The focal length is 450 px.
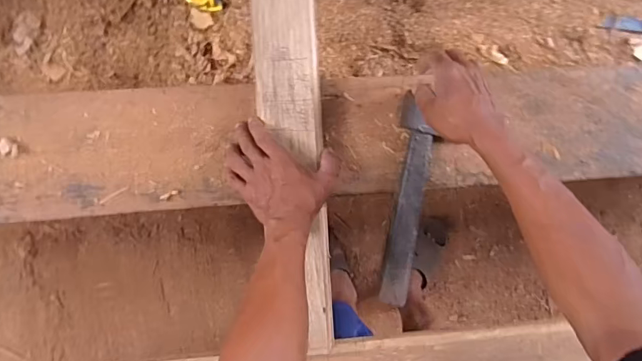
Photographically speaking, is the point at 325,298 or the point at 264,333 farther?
the point at 325,298

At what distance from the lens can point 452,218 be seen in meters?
1.306

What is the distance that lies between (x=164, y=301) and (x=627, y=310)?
123.7 centimetres

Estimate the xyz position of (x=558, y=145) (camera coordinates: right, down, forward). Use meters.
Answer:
(0.373, -0.054, 0.673)

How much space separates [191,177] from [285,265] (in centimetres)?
23.1

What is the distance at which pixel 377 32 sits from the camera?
785 mm

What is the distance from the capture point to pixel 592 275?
380 mm

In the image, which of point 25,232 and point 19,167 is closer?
point 19,167

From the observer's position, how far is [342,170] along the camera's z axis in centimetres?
65.8

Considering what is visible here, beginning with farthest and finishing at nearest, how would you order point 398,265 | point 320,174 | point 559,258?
1. point 398,265
2. point 320,174
3. point 559,258

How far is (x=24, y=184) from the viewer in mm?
657

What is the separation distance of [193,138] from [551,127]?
54.4 centimetres

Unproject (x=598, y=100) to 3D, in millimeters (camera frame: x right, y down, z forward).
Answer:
(441, -127, 674)

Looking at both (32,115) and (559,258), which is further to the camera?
(32,115)

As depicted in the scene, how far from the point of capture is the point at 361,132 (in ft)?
2.171

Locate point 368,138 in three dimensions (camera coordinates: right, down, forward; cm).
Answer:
(7.2, -6.3, 66.3)

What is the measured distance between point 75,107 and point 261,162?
0.907 ft

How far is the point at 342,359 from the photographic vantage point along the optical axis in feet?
2.181

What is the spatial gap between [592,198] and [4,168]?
132.8cm

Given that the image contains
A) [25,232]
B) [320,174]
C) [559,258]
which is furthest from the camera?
[25,232]

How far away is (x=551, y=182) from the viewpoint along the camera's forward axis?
43.0 centimetres

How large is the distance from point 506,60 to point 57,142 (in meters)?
0.728

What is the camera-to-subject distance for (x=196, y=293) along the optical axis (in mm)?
1348
